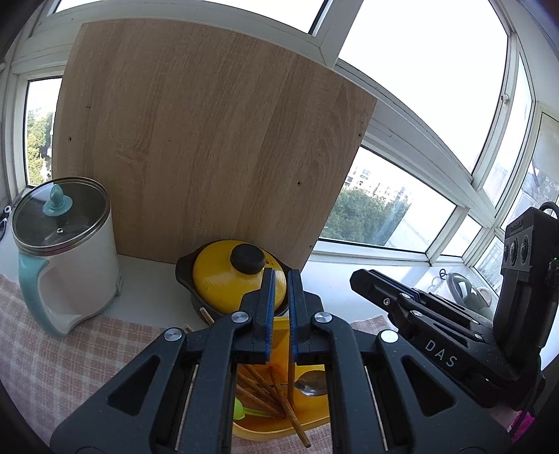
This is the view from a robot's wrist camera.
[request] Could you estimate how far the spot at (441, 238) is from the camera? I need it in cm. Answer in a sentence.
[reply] The spot at (441, 238) has a depth from the camera of 81.5 cm.
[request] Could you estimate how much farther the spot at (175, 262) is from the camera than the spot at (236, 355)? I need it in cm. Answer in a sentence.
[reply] Along the optical axis, the spot at (175, 262) is offset behind the spot at (236, 355) by 31.0 cm.
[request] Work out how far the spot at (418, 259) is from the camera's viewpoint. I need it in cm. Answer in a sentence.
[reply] The camera sees the spot at (418, 259) at a depth of 81.8 cm.
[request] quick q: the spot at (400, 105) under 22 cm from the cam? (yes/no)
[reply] no
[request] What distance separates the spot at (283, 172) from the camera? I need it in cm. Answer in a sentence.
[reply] The depth of the spot at (283, 172) is 35.1 cm.
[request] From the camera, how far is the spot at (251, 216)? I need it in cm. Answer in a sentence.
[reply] The distance from the camera to the spot at (251, 216) is 37.4 cm.
